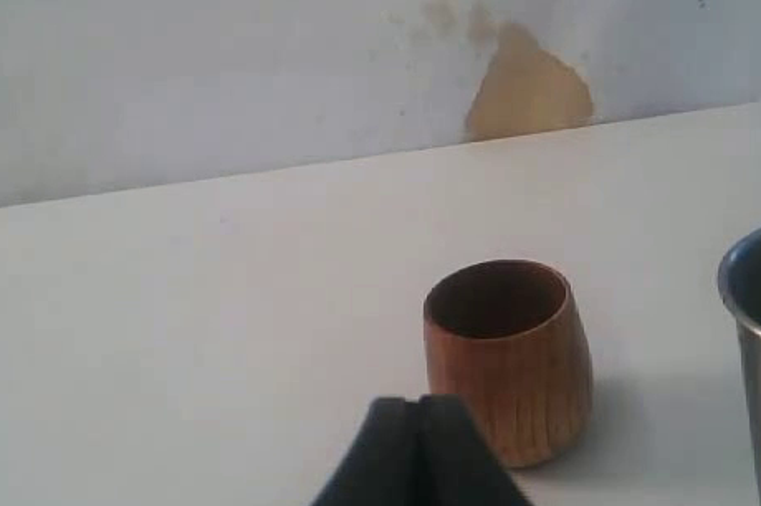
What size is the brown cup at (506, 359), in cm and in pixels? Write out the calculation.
Real span ≈ 9.0 cm
Opposite edges: (482, 263), (533, 463)
Apparent span = sqrt((533 - 482)^2 + (463 - 263)^2) = 206 px
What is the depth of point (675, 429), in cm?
36.1
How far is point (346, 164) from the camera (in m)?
0.732
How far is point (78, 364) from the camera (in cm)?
50.9
